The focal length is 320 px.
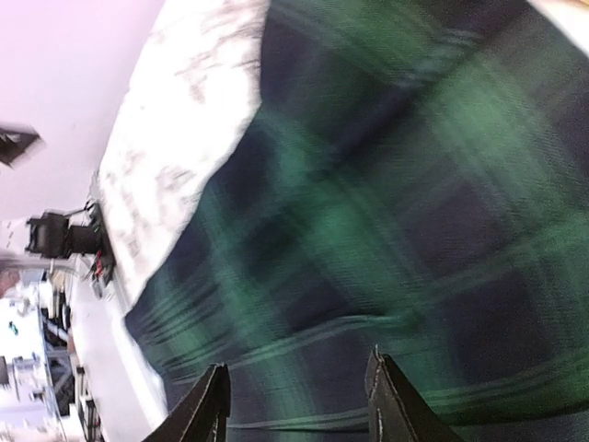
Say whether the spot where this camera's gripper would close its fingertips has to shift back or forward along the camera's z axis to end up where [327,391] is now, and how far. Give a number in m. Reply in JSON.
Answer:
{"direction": "forward", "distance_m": 0.057}

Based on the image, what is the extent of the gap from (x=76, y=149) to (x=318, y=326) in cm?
71.4

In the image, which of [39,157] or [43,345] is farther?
[43,345]

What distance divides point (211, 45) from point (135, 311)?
31.0 cm

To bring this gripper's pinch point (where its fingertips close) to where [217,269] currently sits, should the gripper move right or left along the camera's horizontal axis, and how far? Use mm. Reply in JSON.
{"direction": "left", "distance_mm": 48}

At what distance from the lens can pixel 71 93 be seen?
52.7cm

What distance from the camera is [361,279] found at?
5.79 inches

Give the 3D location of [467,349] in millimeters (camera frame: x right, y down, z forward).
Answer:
(77, 56, 113)

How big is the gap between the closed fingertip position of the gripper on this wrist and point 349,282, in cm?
6.7

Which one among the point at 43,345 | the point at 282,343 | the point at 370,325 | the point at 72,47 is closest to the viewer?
the point at 370,325

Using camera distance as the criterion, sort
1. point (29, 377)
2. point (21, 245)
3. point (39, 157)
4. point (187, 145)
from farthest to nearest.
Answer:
1. point (29, 377)
2. point (39, 157)
3. point (21, 245)
4. point (187, 145)

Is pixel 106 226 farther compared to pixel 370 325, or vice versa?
pixel 106 226

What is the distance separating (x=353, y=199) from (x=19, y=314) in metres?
4.17

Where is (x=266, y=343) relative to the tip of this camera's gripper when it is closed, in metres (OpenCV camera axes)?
(-0.013, 0.023, 0.087)

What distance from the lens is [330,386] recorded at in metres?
0.15

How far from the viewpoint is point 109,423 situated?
1.797 ft

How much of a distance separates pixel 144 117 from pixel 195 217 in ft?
1.05

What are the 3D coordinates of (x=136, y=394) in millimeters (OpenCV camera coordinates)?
(-237, 276, 409)

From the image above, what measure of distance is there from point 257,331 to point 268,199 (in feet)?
0.26

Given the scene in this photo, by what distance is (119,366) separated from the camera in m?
0.47

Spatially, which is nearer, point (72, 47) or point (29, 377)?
point (72, 47)

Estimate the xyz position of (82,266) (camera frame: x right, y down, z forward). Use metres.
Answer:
(-0.527, 0.123, 0.695)

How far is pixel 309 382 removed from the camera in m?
0.16

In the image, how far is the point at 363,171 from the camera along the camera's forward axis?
14.8 cm

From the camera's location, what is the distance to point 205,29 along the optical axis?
13.99 inches

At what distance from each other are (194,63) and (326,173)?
0.30 m

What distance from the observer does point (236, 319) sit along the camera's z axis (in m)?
0.20
